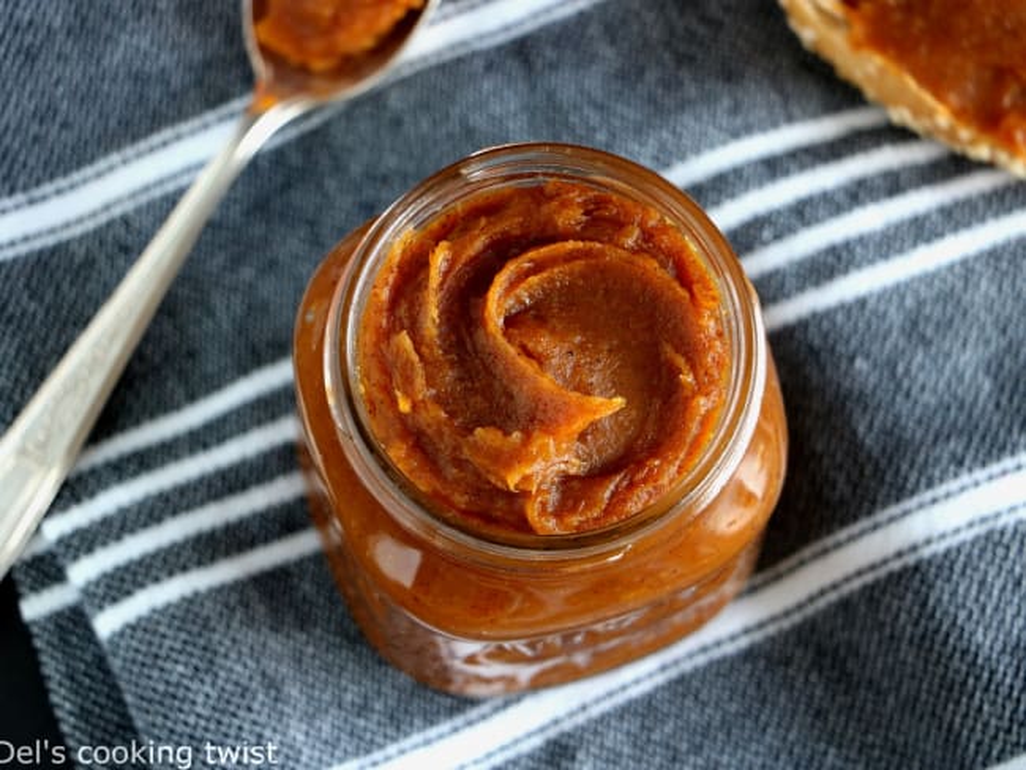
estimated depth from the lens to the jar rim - 31.1 centimeters
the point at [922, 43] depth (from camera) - 35.8 centimeters
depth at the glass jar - 30.4 centimeters
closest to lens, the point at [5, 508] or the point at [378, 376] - The point at [378, 376]
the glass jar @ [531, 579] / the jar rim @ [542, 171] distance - 6.7 centimeters
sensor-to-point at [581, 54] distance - 38.1 centimeters
